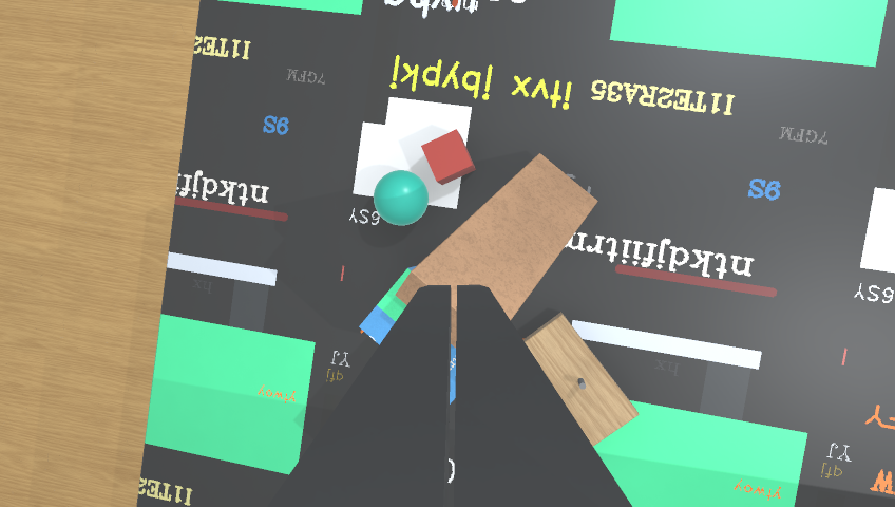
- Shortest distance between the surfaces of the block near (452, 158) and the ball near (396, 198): 1.0cm
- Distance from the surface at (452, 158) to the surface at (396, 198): 5.1cm
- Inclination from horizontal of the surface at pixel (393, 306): 0 degrees
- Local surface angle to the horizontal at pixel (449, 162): 0 degrees
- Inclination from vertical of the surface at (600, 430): 90 degrees
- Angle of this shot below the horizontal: 82 degrees
